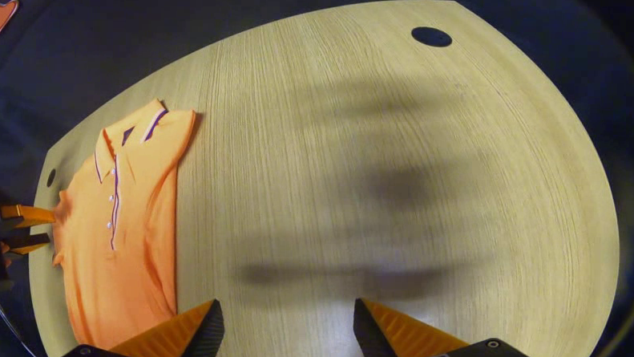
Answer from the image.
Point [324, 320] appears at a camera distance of 17.6 centimetres.
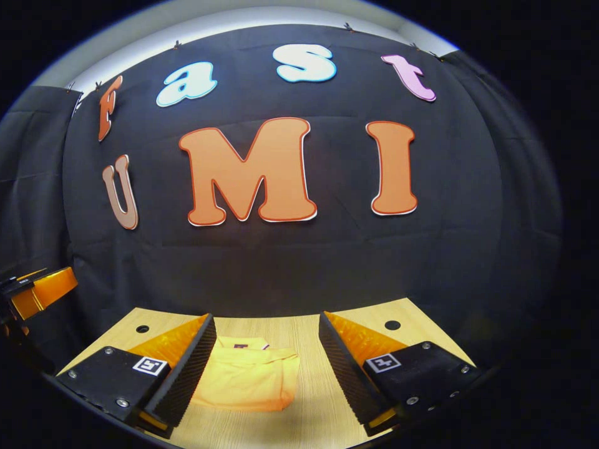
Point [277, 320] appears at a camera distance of 58.8 centimetres.
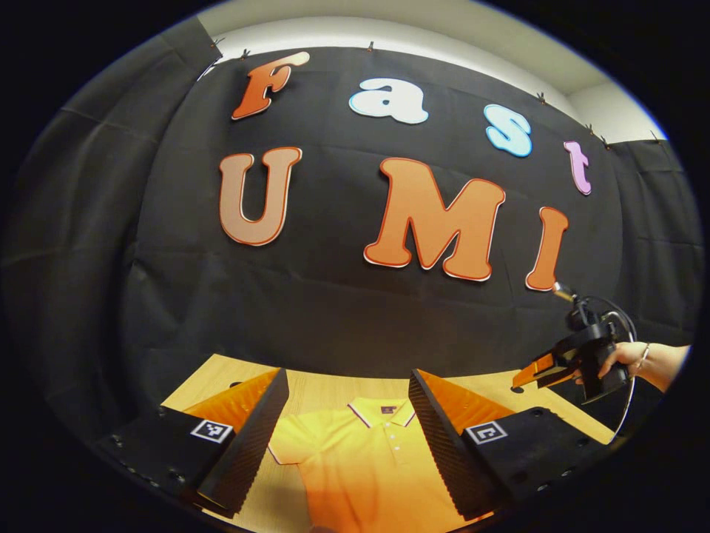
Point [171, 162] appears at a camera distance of 54.2 centimetres.
